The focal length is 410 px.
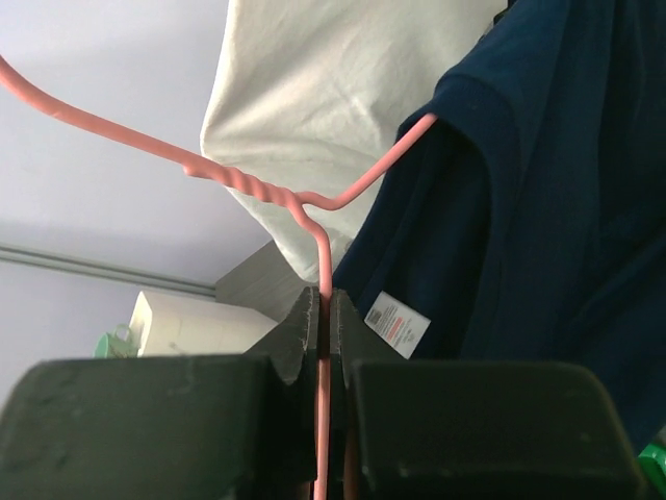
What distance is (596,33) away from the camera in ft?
0.616

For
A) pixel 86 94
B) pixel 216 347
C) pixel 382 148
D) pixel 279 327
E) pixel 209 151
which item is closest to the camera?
pixel 279 327

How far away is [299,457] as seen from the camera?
6.3 centimetres

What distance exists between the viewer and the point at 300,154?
324 mm

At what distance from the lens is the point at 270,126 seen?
11.70 inches

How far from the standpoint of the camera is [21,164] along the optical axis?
0.649 meters

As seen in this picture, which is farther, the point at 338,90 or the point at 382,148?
the point at 382,148

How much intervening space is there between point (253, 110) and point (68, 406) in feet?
0.910

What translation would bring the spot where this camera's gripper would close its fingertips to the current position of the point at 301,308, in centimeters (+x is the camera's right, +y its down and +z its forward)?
(-0.7, -0.1, -3.1)

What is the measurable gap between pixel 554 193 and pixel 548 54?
0.060 metres

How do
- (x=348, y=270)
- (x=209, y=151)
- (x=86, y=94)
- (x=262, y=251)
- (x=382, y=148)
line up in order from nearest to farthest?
(x=348, y=270), (x=209, y=151), (x=382, y=148), (x=86, y=94), (x=262, y=251)

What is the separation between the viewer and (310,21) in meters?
0.261

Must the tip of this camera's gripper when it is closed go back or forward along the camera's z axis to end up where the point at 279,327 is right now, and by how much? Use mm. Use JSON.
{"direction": "back", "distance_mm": 47}

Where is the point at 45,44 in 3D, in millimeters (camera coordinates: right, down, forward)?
(-355, -252, 495)

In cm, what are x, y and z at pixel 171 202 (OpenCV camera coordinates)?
(-31.7, -9.1, 78.8)

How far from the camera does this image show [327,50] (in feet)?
0.914

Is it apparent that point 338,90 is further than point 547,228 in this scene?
Yes

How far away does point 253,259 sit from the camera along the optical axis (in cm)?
100.0

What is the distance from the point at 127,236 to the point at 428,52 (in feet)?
2.510

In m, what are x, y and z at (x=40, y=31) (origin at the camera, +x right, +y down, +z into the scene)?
(-0.351, -0.259, 0.481)

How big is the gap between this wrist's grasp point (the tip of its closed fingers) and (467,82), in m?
0.102

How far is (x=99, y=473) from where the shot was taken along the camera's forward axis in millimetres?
29

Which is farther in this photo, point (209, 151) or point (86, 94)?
point (86, 94)

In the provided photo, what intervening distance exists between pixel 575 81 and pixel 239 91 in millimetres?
196

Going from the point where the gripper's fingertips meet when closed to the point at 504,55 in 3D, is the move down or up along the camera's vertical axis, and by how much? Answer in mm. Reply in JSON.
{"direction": "up", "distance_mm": 100}

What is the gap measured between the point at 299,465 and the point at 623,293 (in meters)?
0.211

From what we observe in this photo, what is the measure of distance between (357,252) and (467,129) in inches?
2.62
